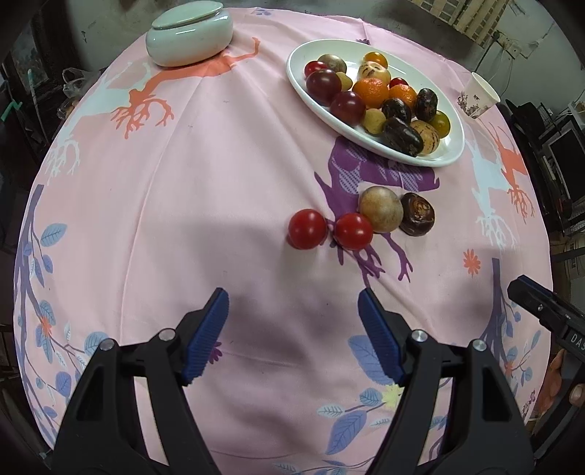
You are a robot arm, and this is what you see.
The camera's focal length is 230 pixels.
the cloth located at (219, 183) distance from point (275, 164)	5.3 cm.
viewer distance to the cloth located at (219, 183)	18.6 cm.
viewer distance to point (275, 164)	19.7 cm.
